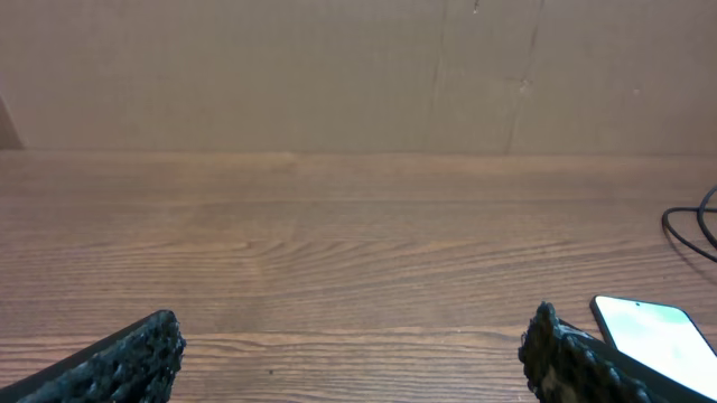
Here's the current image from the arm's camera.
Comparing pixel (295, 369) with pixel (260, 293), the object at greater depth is pixel (260, 293).
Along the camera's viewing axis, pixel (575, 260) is 0.393m out.
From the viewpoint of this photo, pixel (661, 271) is 0.380m away.
